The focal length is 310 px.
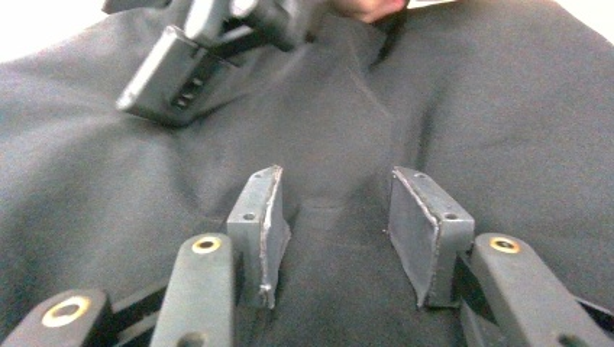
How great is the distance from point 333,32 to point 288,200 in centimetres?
12.6

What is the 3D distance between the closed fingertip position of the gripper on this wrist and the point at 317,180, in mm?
16

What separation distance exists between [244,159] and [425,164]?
0.256ft

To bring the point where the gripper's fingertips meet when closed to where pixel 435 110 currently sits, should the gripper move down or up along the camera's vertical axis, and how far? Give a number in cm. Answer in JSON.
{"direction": "up", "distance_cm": 3.8}

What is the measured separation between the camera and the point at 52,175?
0.363ft

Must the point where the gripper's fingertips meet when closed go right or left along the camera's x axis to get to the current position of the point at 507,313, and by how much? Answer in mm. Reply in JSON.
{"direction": "right", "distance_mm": 23}

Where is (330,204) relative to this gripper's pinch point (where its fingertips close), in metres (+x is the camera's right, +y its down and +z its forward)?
(-0.001, 0.005, 0.004)

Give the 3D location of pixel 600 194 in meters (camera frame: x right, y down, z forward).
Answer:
(0.111, 0.008, 0.117)

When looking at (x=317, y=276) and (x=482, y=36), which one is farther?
(x=482, y=36)

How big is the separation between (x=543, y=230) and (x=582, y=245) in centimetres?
1.1

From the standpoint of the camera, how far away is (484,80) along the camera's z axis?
16.8cm

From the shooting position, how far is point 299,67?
0.610ft

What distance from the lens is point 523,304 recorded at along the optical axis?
2.01 inches

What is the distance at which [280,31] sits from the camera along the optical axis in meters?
0.12

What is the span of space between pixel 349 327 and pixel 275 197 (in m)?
0.04

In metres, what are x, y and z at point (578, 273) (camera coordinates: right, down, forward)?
(0.084, 0.031, 0.096)

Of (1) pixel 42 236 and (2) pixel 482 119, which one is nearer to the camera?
(1) pixel 42 236

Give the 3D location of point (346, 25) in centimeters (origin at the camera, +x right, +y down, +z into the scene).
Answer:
(2.6, -9.4, 19.8)

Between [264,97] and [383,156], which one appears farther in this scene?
[264,97]

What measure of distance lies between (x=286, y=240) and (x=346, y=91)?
0.328ft

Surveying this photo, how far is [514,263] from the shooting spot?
6.0cm

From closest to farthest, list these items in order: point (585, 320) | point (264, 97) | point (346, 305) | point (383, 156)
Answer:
1. point (585, 320)
2. point (346, 305)
3. point (383, 156)
4. point (264, 97)

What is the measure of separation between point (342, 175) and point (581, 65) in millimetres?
155

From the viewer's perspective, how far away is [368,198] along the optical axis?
0.12m

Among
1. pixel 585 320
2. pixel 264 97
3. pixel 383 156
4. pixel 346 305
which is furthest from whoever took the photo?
pixel 264 97

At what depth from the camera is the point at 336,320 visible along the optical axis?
88 millimetres

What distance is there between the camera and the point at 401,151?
0.14 metres
